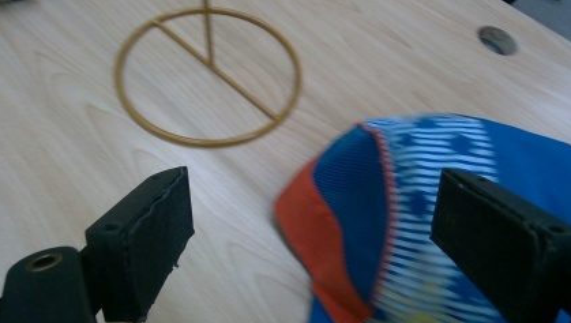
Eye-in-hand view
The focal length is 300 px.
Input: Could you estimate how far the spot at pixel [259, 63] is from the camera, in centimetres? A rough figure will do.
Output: 27cm
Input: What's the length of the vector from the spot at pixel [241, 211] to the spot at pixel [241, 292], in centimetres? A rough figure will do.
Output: 5cm
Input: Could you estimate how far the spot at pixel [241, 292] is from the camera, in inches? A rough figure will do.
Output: 7in
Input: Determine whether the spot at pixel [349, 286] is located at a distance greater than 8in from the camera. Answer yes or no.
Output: No
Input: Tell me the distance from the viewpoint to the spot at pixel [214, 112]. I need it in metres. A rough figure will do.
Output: 0.24m
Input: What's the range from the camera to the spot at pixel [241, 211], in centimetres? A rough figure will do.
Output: 21cm
